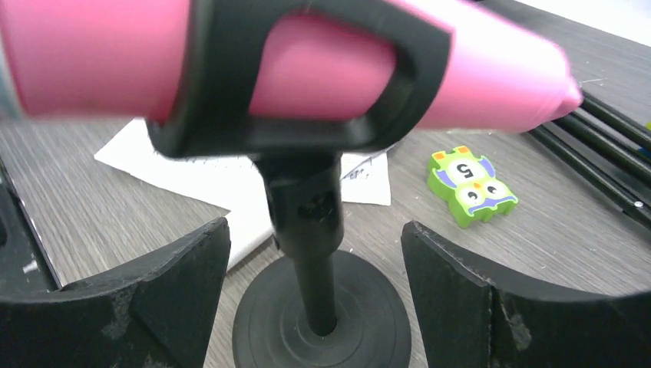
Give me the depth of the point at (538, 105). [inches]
3.7 in
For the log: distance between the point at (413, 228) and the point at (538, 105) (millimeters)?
61 mm
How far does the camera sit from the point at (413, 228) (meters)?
0.133 m
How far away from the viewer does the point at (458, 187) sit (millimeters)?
269 mm
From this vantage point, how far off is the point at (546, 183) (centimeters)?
29.7 cm
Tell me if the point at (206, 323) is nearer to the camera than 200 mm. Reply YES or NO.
YES
